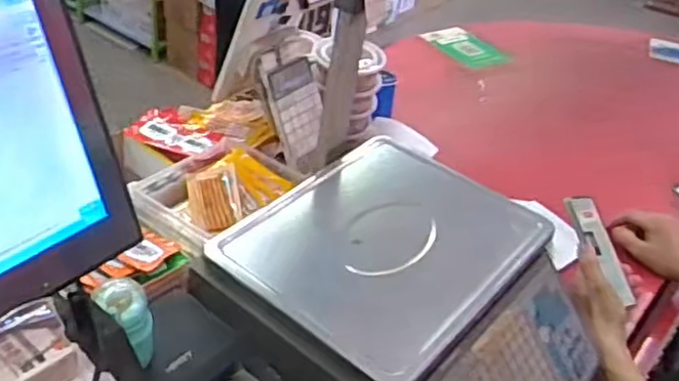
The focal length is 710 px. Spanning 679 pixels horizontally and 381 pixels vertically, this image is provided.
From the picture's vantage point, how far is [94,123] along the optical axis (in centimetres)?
54.5

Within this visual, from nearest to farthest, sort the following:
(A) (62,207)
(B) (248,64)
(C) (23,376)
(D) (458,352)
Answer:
(C) (23,376) < (A) (62,207) < (D) (458,352) < (B) (248,64)

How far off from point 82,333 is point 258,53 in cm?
54.9

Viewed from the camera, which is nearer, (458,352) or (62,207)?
(62,207)

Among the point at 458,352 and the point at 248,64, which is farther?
the point at 248,64

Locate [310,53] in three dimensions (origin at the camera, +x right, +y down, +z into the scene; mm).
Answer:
(-48, -207, 1065)

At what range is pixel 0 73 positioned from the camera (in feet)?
1.58

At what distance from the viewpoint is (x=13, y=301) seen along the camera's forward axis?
0.50 m

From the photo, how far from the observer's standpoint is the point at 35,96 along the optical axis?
50.3cm

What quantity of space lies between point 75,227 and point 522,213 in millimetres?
529

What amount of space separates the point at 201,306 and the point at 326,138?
29.5cm

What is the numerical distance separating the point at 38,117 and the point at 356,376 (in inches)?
14.16

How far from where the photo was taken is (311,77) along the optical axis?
40.97 inches

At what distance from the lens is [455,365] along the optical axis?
2.310 feet

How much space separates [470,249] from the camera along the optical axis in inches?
31.87

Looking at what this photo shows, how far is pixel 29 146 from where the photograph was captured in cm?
50.4

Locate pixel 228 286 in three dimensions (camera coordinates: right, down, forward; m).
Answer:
(-0.118, 0.100, 0.731)

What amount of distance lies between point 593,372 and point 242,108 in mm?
630

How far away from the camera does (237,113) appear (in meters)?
1.11

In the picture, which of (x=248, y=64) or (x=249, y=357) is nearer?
(x=249, y=357)

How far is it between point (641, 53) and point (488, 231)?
1.13 metres

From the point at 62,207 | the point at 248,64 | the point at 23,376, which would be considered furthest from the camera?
the point at 248,64

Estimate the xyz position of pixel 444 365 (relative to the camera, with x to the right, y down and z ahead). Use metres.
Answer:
(0.097, 0.166, 0.690)
